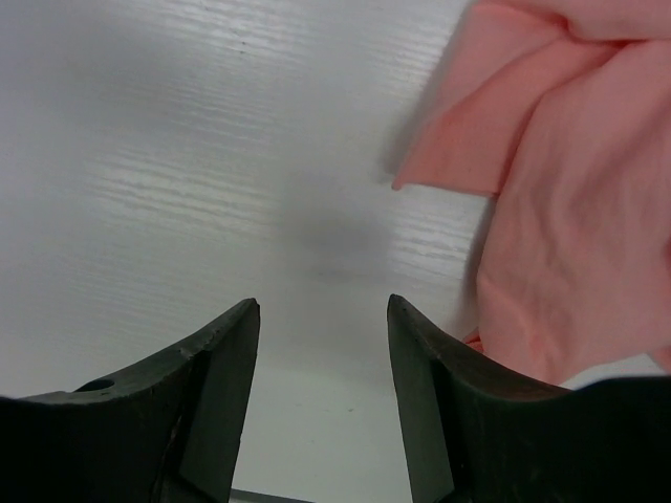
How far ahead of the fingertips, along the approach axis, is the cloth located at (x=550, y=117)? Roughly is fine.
0.07m more.
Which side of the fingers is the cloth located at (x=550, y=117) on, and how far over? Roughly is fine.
Probably 0.09m to the right.
